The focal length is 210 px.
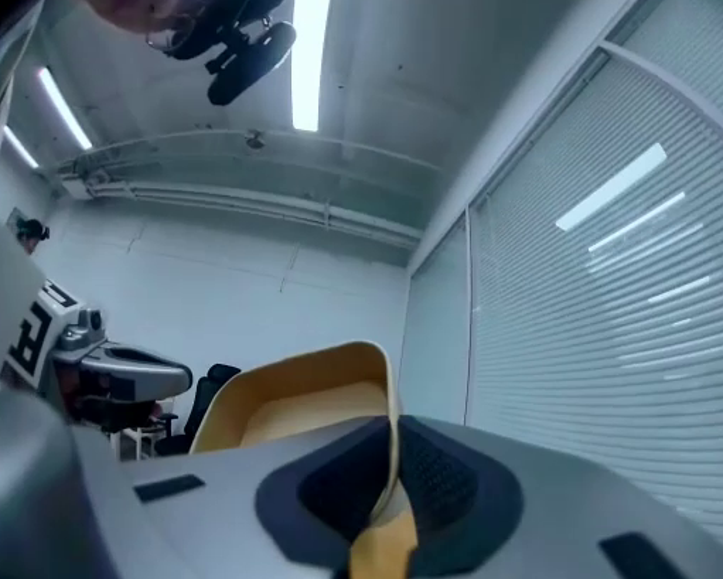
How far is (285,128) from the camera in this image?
2278mm

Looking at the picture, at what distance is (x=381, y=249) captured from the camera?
9.079 feet

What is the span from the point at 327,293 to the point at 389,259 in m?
0.904

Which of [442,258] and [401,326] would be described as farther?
[401,326]

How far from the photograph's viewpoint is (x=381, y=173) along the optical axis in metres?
2.365

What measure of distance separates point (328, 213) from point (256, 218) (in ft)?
4.116

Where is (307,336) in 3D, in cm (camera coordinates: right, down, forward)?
(-56.8, 48.0, 219.4)

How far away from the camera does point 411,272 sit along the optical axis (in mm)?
2338

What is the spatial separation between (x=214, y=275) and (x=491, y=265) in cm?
278.9

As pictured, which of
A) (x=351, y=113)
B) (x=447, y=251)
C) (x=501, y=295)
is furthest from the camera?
(x=351, y=113)

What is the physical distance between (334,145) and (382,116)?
2.055 feet

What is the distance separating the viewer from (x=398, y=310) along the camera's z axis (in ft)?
7.907

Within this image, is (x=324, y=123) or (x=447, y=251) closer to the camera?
(x=447, y=251)

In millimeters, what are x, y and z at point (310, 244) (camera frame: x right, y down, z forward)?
(-639, -567, 2677)

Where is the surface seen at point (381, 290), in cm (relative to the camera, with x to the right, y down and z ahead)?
(23.1, 1.5, 250.5)

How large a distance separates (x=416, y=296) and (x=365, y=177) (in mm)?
1461

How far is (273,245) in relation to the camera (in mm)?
2611

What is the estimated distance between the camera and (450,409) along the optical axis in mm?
911

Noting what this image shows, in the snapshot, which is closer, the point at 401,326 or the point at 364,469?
the point at 364,469

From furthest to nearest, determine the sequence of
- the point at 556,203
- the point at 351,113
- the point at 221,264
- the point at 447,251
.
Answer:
the point at 221,264, the point at 351,113, the point at 447,251, the point at 556,203

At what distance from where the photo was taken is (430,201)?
2132 mm

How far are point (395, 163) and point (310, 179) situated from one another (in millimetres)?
1079

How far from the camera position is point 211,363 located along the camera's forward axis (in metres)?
1.974
